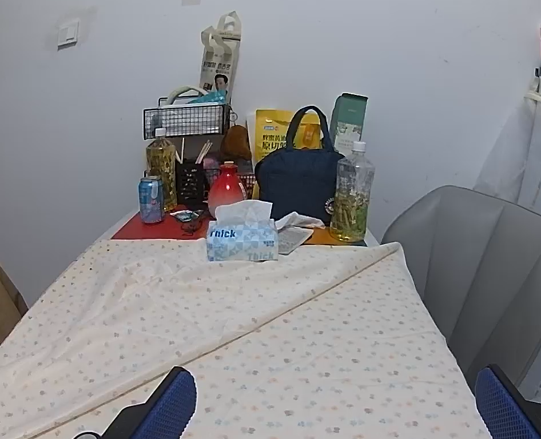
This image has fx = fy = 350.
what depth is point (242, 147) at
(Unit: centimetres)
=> About 111.2 centimetres.
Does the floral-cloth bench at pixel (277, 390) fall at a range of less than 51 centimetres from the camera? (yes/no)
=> Yes.
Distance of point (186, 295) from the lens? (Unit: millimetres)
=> About 556 millimetres.
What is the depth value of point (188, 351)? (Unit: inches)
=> About 16.3 inches.
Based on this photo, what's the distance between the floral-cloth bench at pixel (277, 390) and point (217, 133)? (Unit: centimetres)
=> About 82.5 centimetres.
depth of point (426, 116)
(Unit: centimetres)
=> About 113.3 centimetres.
